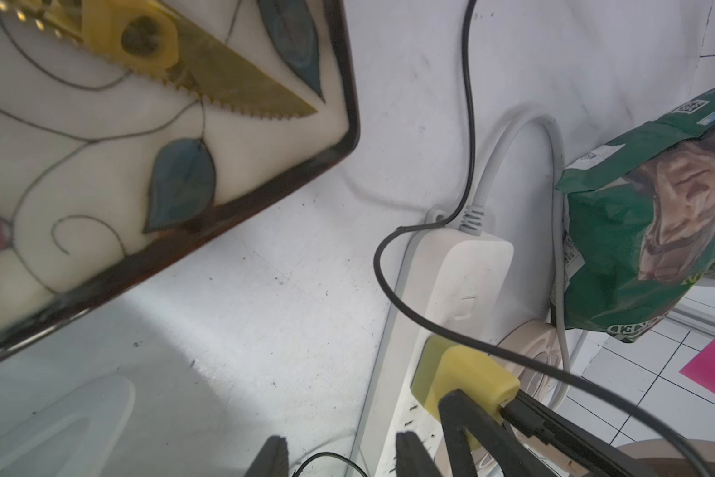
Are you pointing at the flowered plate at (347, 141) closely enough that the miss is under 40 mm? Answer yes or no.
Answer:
no
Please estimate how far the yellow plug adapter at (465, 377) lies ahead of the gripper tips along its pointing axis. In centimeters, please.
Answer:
6.1 cm forward.
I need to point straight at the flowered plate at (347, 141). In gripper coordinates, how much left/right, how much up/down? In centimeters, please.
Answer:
To line the gripper up with the flowered plate at (347, 141) in its own frame, it should move 1.0 cm right and 7.7 cm up.
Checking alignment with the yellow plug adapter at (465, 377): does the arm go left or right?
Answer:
Looks like right.
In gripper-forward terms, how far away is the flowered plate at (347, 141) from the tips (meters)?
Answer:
0.062 m ahead.
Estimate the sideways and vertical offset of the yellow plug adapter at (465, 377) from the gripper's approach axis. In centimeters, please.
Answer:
The gripper should go 7.8 cm right and 3.5 cm down.
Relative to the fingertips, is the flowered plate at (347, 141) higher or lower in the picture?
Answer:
In the picture, the flowered plate at (347, 141) appears higher than the fingertips.
